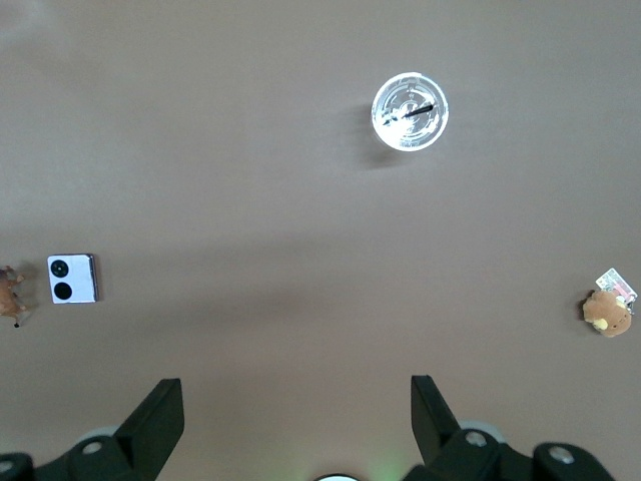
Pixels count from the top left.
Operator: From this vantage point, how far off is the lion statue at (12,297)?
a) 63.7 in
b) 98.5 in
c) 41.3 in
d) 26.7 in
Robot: d
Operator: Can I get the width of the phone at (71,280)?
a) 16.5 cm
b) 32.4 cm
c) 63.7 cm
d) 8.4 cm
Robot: d
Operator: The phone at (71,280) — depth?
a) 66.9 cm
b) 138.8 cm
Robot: a
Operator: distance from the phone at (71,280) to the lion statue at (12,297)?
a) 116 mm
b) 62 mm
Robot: a
